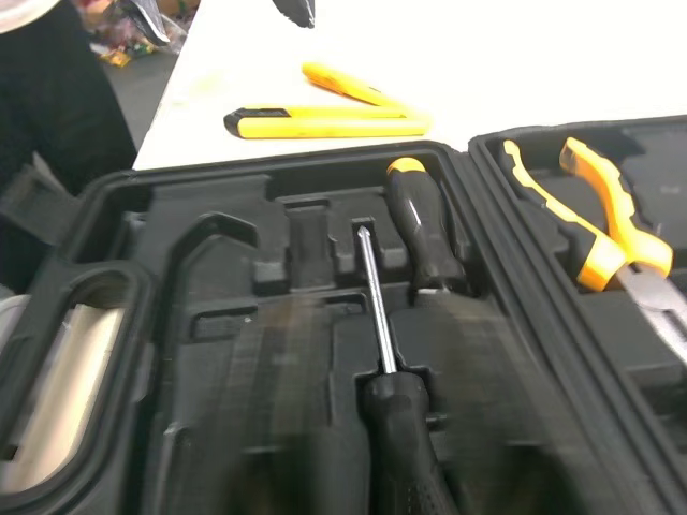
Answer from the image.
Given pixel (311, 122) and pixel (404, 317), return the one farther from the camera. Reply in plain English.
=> Between pixel (311, 122) and pixel (404, 317), the greater distance from the camera belongs to pixel (311, 122).
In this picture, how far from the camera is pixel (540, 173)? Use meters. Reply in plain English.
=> From the viewpoint of this photo, pixel (540, 173) is 0.235 m away.
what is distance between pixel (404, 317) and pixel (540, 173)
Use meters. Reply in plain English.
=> The distance separating pixel (404, 317) and pixel (540, 173) is roughly 0.134 m.
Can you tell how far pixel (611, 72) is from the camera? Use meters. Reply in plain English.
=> The depth of pixel (611, 72) is 0.342 m.
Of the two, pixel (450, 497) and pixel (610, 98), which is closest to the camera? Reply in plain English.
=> Of pixel (450, 497) and pixel (610, 98), nearest the camera position is pixel (450, 497).
